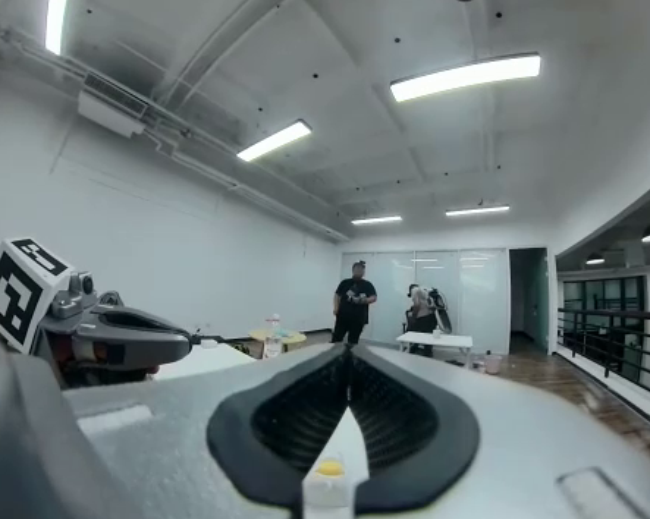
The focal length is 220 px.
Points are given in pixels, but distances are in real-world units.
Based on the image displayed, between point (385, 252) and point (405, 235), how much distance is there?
2.305 feet

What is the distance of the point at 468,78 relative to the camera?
1078 millimetres

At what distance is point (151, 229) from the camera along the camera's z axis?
111.64 inches

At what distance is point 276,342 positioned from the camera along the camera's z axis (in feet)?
3.462

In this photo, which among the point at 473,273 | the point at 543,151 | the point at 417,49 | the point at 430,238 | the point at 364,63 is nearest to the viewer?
the point at 417,49

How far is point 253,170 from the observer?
3.846m

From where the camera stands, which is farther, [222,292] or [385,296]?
[385,296]

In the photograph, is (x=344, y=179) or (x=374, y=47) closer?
(x=374, y=47)

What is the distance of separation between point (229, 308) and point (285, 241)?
1.851m

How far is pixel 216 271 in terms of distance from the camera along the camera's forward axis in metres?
3.660

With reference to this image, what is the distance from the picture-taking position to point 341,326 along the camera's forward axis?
322.8 cm

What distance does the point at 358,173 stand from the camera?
14.093ft

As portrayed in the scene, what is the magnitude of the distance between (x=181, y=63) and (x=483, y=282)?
6.115 m

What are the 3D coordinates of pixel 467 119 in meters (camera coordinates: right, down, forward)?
(1.939, -1.924, 2.312)

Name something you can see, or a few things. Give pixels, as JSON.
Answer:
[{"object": "soap", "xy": [330, 466]}]

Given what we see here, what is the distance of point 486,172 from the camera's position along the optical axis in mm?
3383

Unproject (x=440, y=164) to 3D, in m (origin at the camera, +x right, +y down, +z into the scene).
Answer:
(2.134, -1.746, 3.515)

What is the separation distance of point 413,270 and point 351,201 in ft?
7.415
